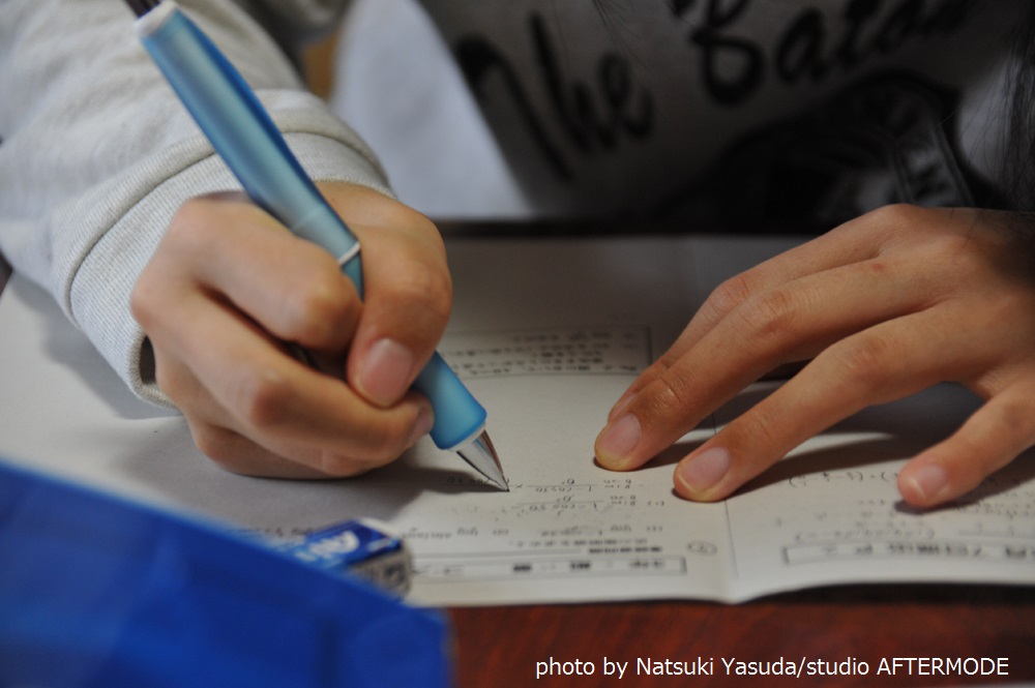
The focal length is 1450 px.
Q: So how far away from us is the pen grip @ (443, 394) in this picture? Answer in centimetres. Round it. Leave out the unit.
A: 28
